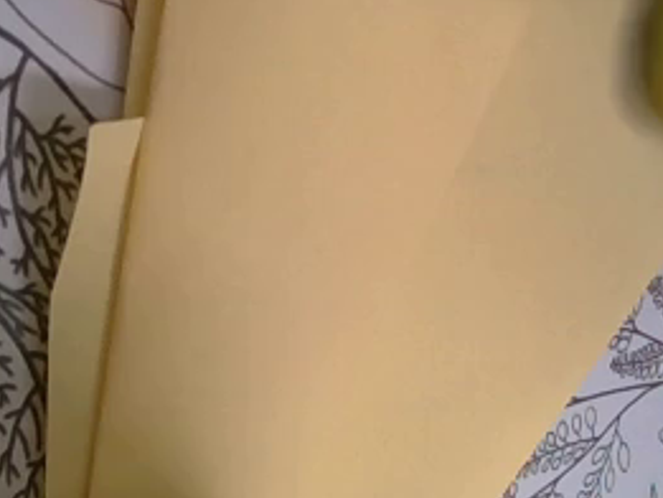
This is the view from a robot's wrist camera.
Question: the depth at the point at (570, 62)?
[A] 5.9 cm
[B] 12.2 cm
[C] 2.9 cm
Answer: [B]

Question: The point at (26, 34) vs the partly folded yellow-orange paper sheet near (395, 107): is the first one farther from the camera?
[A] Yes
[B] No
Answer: [B]

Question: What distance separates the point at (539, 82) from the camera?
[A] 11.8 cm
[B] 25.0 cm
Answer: [A]

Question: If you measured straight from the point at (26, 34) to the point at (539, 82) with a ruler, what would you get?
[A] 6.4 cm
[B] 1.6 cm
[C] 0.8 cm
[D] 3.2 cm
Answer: [A]

